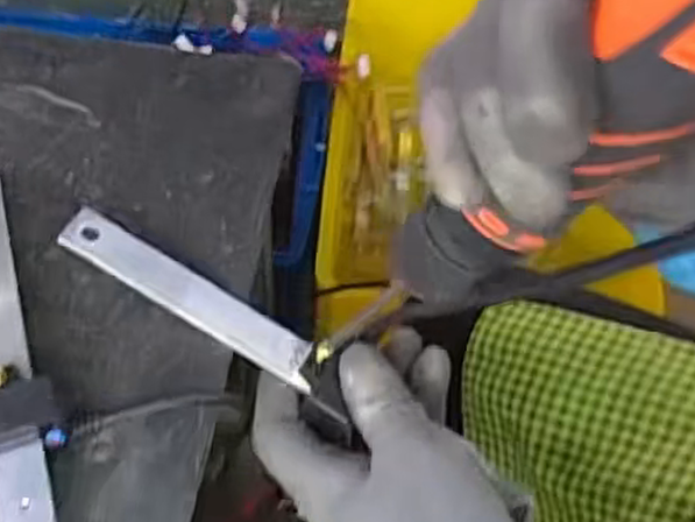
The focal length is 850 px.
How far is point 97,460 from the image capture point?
348 millimetres

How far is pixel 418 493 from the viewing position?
1.049 feet

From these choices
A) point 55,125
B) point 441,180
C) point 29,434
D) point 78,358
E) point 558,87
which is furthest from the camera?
point 55,125

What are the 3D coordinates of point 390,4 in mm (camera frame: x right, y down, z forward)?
(68, -404, 1343)

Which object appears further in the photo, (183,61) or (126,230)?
(183,61)

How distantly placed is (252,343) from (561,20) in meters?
0.23

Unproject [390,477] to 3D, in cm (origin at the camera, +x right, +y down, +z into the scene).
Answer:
(1.6, 8.2, 32.5)

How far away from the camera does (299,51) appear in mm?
1257

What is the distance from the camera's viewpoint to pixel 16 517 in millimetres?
317

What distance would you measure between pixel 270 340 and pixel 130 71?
18.3 centimetres

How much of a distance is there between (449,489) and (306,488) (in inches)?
2.41

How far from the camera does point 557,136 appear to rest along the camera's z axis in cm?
20.0

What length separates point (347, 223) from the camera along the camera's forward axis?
1344mm

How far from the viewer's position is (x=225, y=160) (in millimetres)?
435

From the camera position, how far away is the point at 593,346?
59.1cm

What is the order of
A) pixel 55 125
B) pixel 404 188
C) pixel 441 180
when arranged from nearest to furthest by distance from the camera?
pixel 441 180 → pixel 55 125 → pixel 404 188

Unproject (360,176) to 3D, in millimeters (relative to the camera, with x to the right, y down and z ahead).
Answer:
(20, -133, 1345)

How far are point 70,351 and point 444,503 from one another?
0.577 ft

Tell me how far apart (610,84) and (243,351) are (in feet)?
0.73

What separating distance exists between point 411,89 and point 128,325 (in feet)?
3.83

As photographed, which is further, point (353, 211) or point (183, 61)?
point (353, 211)

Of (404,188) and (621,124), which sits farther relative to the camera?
(404,188)

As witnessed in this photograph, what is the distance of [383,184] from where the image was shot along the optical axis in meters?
1.35
